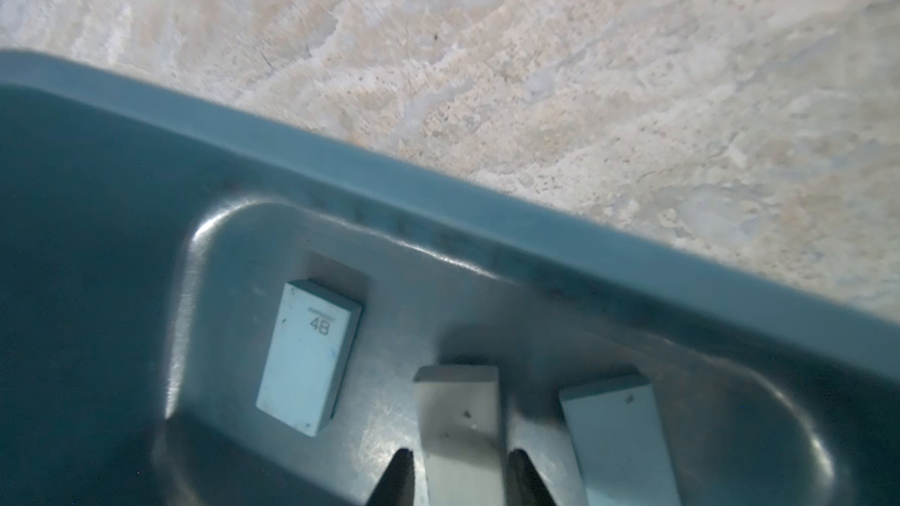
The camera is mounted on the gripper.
On screen, is the plain pale eraser at column 625, row 464 positioned down or up compared with the pale blue eraser at column 306, row 357?
(A) down
(B) up
(A) down

If the gripper travels 0.5 in the way it's pointing, do its fingertips pass the point level with the pale blue eraser at column 306, row 357?
(A) Yes
(B) No
(B) No

For a robot that picked up the plain pale eraser at column 625, row 464, which way would it carry it to reach the pale blue eraser at column 306, row 357, left or right in the frame?
(A) right
(B) left
(B) left

In this image, would the grey eraser at column 459, row 418 be right or left of the plain pale eraser at column 625, row 464?
(A) left
(B) right
(A) left

